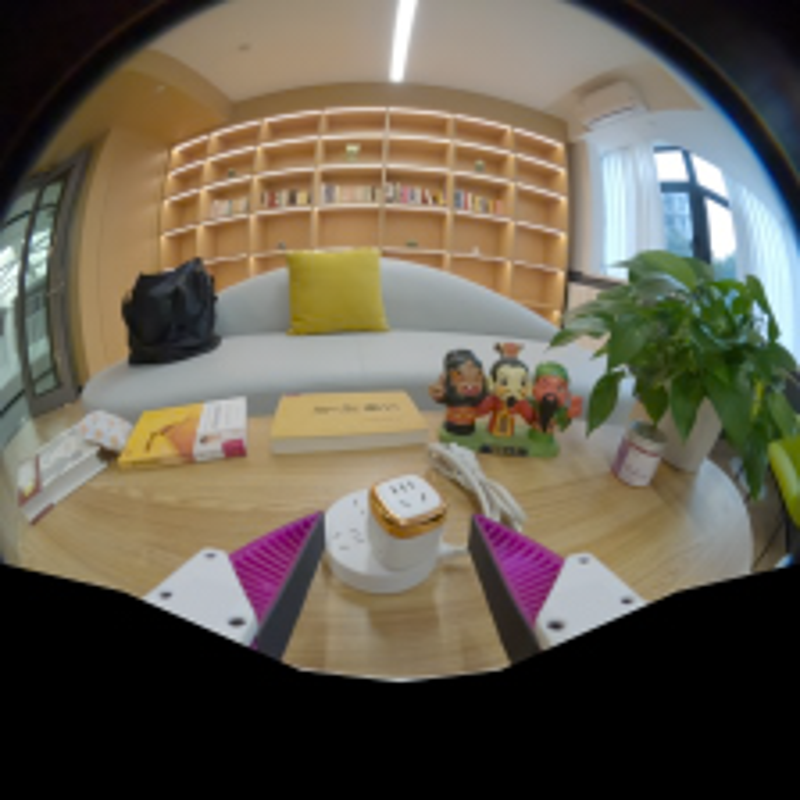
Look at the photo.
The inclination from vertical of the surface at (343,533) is 88°.
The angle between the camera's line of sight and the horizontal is 25°.
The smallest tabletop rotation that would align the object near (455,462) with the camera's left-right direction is 62°.
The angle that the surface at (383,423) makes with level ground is 3°.
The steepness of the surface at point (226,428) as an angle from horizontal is 2°.
